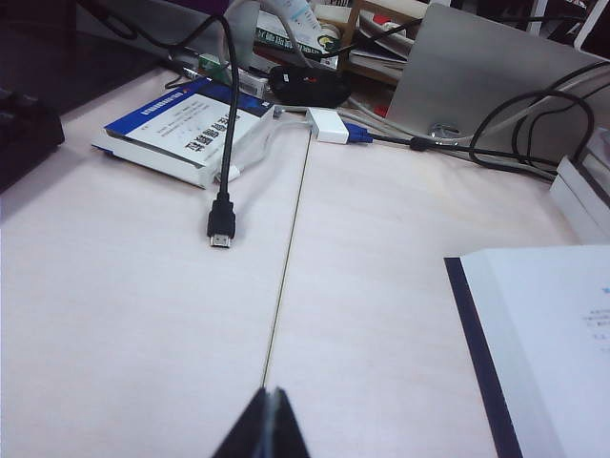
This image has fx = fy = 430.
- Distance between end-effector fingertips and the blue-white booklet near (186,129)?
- approx. 348mm
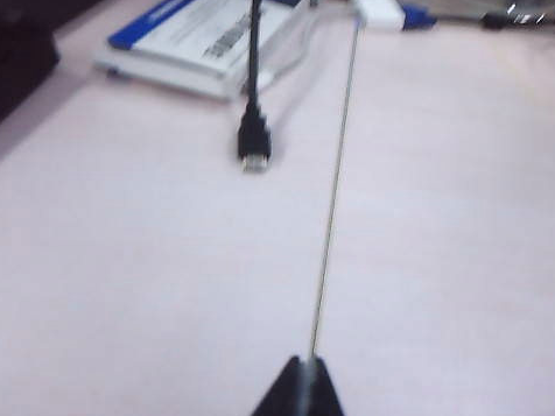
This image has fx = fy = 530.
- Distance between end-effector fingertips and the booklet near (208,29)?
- approx. 357mm
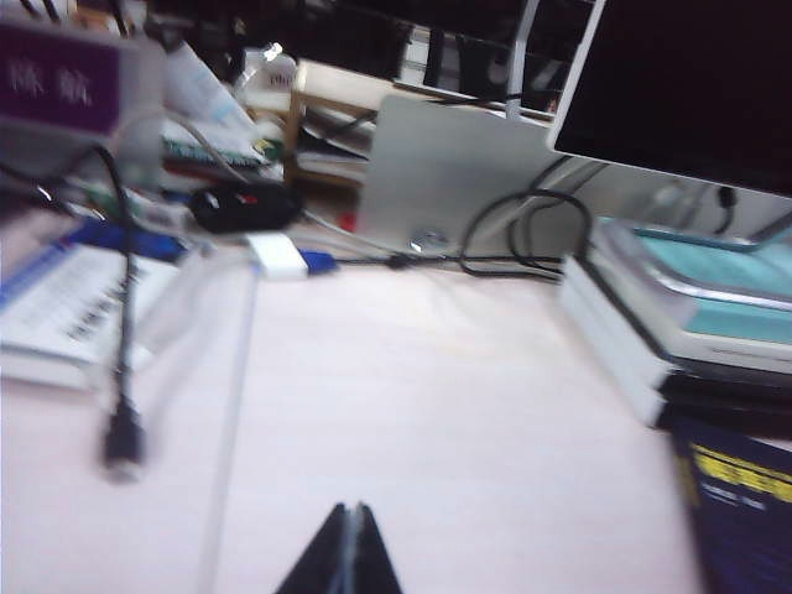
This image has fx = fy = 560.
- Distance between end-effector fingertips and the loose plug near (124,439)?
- approx. 253mm
